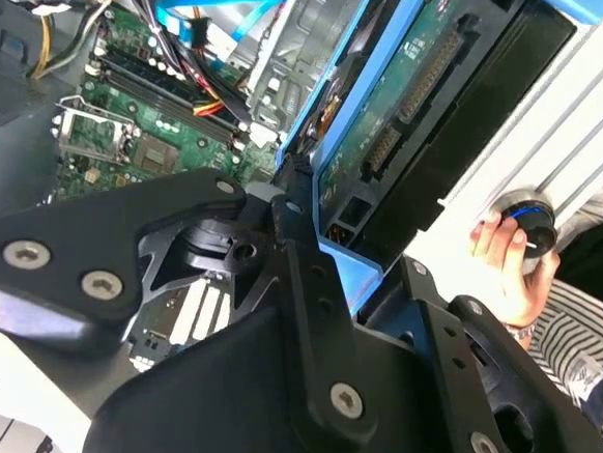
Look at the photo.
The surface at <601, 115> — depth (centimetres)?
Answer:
41.4 centimetres.
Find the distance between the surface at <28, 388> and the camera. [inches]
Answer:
2.4 inches.
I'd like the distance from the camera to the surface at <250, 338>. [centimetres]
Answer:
7.4 centimetres.
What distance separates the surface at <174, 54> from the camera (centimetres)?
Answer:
32.7 centimetres.
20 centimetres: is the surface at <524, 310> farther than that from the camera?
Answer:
Yes.
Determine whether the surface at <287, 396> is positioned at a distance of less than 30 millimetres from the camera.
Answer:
No.
